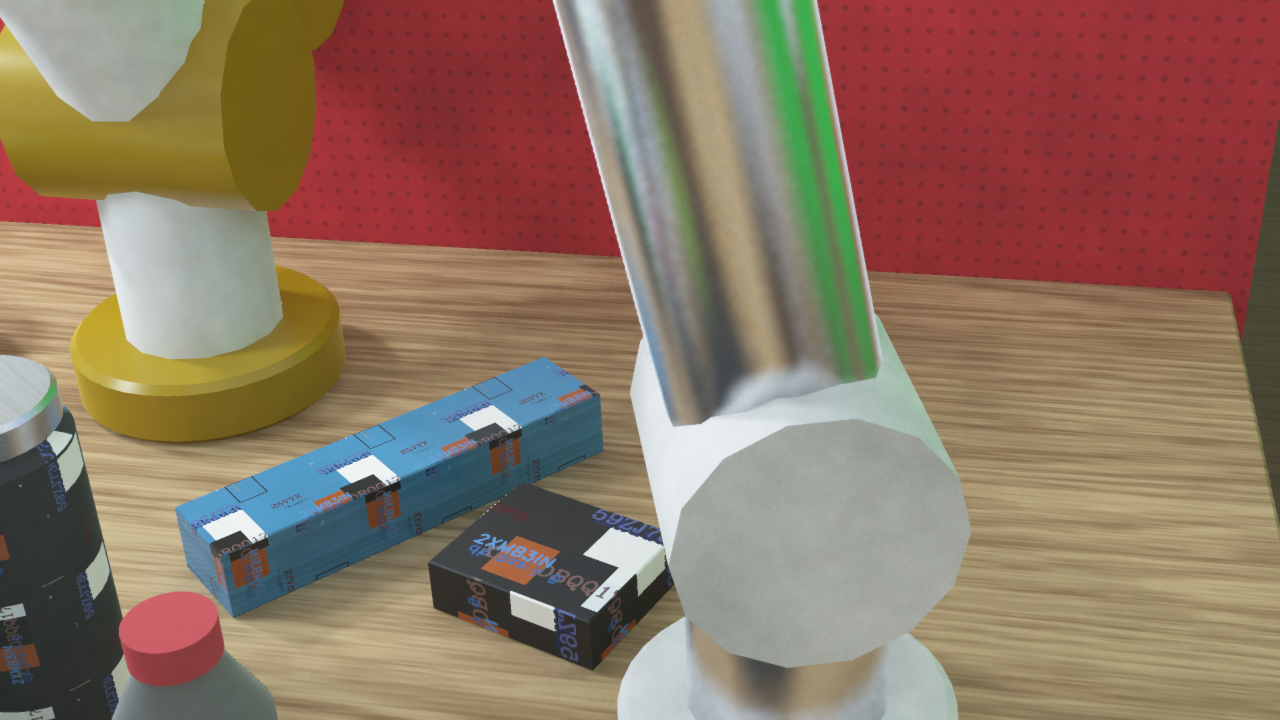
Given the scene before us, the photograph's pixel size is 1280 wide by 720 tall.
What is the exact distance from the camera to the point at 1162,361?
2.948 feet

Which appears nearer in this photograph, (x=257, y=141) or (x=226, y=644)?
(x=226, y=644)

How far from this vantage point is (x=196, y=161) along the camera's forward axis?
79.2cm

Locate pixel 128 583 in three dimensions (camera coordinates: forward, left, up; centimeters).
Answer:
(76.5, 23.2, -10.1)

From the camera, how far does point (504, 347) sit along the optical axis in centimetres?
93.7

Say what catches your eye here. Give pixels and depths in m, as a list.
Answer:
- box (553, 574): 0.716 m

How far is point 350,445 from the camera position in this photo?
2.602 feet

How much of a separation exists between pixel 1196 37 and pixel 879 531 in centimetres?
47.5

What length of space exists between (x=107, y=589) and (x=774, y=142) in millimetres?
339

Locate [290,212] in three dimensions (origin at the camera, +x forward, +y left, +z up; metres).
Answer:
(1.057, 0.219, 0.092)

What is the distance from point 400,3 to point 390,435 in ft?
0.972

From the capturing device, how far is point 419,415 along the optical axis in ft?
2.669

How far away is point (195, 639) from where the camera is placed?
1.690 ft

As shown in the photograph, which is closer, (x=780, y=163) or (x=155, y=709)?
(x=780, y=163)

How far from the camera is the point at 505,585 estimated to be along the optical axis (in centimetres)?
71.1

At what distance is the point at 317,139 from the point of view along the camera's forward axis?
1.027m

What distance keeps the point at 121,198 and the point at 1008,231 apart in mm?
487

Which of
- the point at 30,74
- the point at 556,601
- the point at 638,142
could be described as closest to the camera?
the point at 638,142
